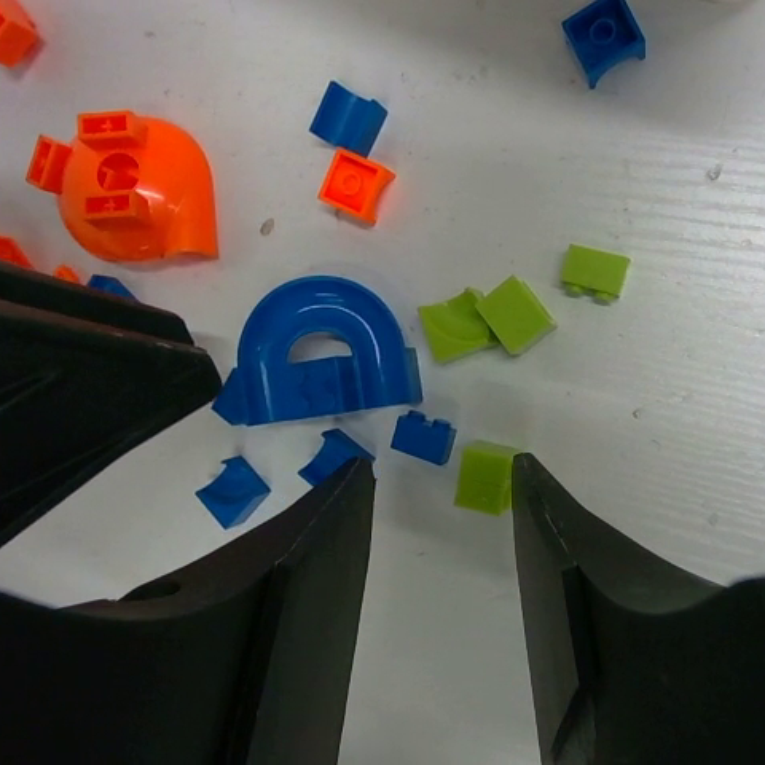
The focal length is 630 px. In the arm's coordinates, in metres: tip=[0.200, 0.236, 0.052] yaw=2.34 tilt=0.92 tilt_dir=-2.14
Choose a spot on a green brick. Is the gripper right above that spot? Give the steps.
Green brick: at (593, 271)
Going straight down, the gripper lands at: (468, 458)
Error right in the image ≈ 0.033 m
Error up in the image ≈ 0.049 m
Image right, in the arm's axes = (cos(yaw), sin(yaw)) = (cos(2.34), sin(2.34)) = (-0.696, 0.718)
Image up, in the arm's axes = (-sin(yaw), cos(yaw)) = (-0.718, -0.696)
Move = error right × image right + error up × image up = 0.033 × (-0.696, 0.718) + 0.049 × (-0.718, -0.696) = (-0.058, -0.010) m
New position = tip + move = (0.200, 0.236) + (-0.058, -0.010) = (0.142, 0.226) m
Distance to move = √((-0.058)² + (-0.010)²) = 0.059 m
Lined up (within 0.02 m)? 0.059 ≥ 0.02, so no
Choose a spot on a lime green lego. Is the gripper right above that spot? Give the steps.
Lime green lego: at (512, 309)
Going straight down, the gripper lands at: (468, 458)
Error right in the image ≈ 0.014 m
Error up in the image ≈ 0.038 m
Image right, in the arm's axes = (cos(yaw), sin(yaw)) = (cos(2.34), sin(2.34)) = (-0.696, 0.718)
Image up, in the arm's axes = (-sin(yaw), cos(yaw)) = (-0.718, -0.696)
Move = error right × image right + error up × image up = 0.014 × (-0.696, 0.718) + 0.038 × (-0.718, -0.696) = (-0.037, -0.016) m
New position = tip + move = (0.200, 0.236) + (-0.037, -0.016) = (0.163, 0.220) m
Distance to move = √((-0.037)² + (-0.016)²) = 0.040 m
Lined up (within 0.02 m)? 0.040 ≥ 0.02, so no
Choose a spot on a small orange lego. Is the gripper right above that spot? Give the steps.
Small orange lego: at (356, 182)
Going straight down, the gripper lands at: (468, 458)
Error right in the image ≈ -0.032 m
Error up in the image ≈ 0.078 m
Image right, in the arm's axes = (cos(yaw), sin(yaw)) = (cos(2.34), sin(2.34)) = (-0.696, 0.718)
Image up, in the arm's axes = (-sin(yaw), cos(yaw)) = (-0.718, -0.696)
Move = error right × image right + error up × image up = -0.032 × (-0.696, 0.718) + 0.078 × (-0.718, -0.696) = (-0.034, -0.077) m
New position = tip + move = (0.200, 0.236) + (-0.034, -0.077) = (0.166, 0.159) m
Distance to move = √((-0.034)² + (-0.077)²) = 0.084 m
Lined up (within 0.02 m)? 0.084 ≥ 0.02, so no
